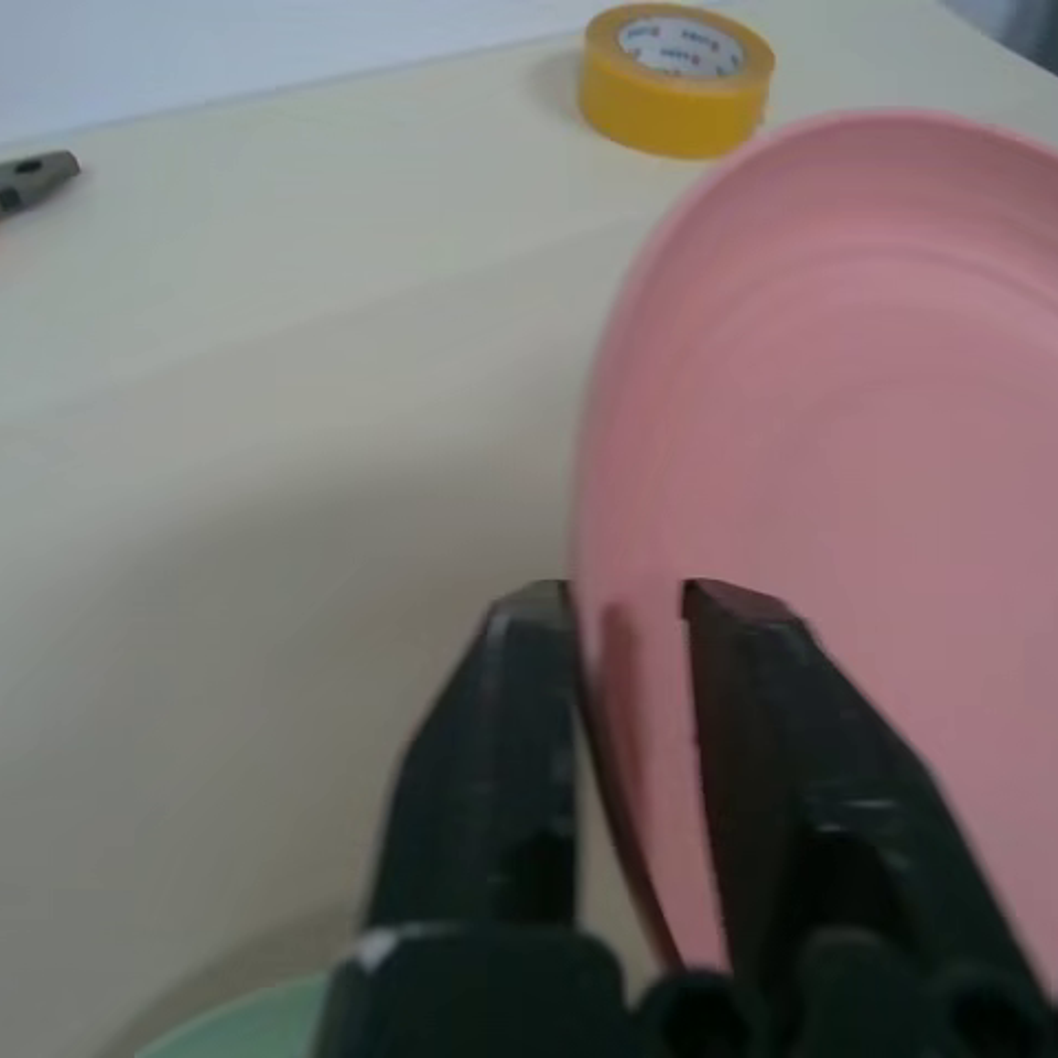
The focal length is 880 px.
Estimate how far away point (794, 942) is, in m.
0.070
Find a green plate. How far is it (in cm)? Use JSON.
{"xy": [272, 1023], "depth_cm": 19.6}
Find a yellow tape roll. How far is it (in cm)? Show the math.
Position in the image: (677, 76)
Edge pixels: (584, 60), (765, 101)
Apparent size = sqrt((765 - 584)^2 + (101 - 60)^2) = 186 px
Actual size ≈ 10.1 cm
Distance = focal length * actual size / apparent size = 880 * 10.1 / 186 = 47.8 cm
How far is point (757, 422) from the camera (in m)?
0.144
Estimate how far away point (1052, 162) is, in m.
0.172
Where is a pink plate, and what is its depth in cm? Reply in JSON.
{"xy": [926, 391], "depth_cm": 16.5}
